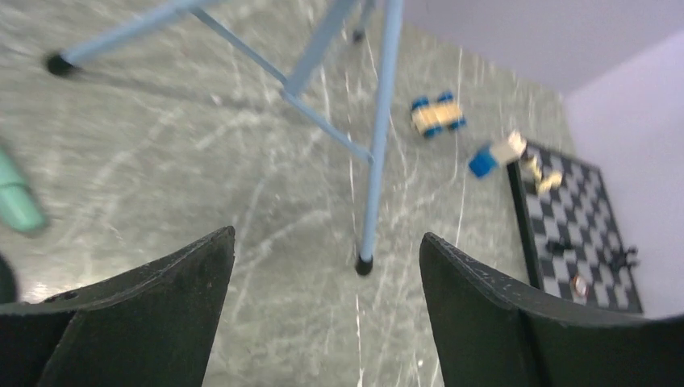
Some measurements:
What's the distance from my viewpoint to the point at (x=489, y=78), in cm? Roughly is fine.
About 72cm
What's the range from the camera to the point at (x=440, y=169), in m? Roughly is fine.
About 0.55m
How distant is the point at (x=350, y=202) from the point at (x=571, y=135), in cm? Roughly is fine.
About 66cm
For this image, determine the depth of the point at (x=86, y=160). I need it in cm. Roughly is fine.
About 32cm
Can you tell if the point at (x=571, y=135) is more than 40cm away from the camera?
Yes
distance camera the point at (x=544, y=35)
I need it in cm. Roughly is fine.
About 69cm
